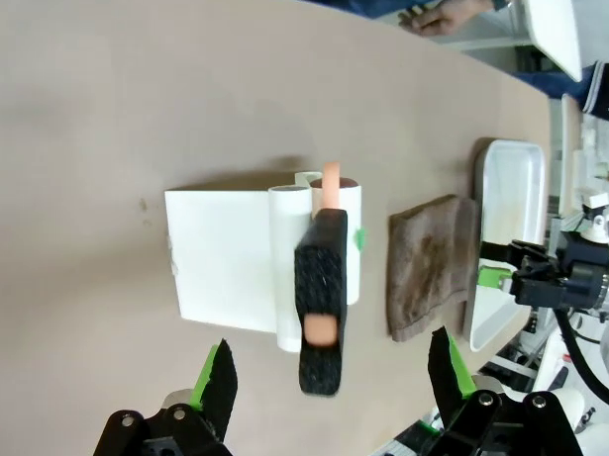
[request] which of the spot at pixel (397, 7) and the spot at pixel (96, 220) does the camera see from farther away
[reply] the spot at pixel (397, 7)
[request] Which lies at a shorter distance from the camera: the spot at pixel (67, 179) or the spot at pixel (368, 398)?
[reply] the spot at pixel (67, 179)
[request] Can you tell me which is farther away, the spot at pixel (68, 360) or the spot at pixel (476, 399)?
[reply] the spot at pixel (68, 360)
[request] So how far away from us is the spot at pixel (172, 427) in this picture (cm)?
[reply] 7.8 cm
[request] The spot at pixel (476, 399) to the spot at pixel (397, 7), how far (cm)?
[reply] 58.6 cm
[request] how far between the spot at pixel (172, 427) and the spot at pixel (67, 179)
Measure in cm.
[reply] 19.8 cm
